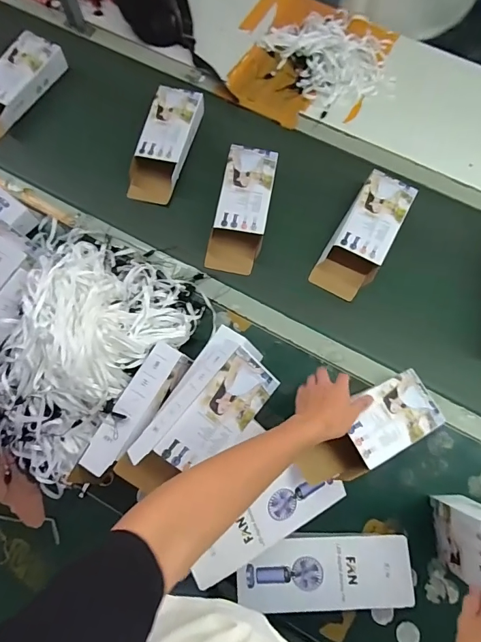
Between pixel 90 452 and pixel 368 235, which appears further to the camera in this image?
pixel 368 235

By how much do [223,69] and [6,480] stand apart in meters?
0.974

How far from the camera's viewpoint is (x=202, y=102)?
83.4 centimetres

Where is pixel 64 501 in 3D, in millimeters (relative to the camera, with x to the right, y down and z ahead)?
(-306, 313, 677)

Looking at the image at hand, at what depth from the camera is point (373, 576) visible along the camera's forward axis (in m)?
0.563

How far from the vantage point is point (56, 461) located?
633mm

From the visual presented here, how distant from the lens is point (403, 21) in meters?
1.066

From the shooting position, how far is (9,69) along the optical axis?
0.841 metres

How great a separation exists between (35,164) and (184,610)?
87.9 centimetres

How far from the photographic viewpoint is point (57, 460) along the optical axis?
63.3 centimetres

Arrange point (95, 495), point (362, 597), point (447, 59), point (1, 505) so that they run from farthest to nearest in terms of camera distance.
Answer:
1. point (447, 59)
2. point (1, 505)
3. point (95, 495)
4. point (362, 597)

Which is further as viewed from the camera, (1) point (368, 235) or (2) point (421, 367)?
(2) point (421, 367)

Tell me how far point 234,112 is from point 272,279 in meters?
0.400

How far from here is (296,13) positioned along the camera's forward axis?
954mm

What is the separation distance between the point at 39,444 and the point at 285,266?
676 millimetres

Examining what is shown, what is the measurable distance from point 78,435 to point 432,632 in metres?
0.622

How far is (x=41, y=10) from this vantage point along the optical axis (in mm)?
946

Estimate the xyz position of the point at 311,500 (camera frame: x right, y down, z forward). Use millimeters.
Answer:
(106, 268, 581)

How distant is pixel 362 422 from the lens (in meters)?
0.564

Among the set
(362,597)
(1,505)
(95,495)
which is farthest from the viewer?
(1,505)

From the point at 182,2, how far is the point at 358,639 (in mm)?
1358

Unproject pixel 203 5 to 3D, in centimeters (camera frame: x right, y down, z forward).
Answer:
(-9.2, -78.0, 96.2)

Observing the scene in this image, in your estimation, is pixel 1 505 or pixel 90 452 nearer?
pixel 90 452
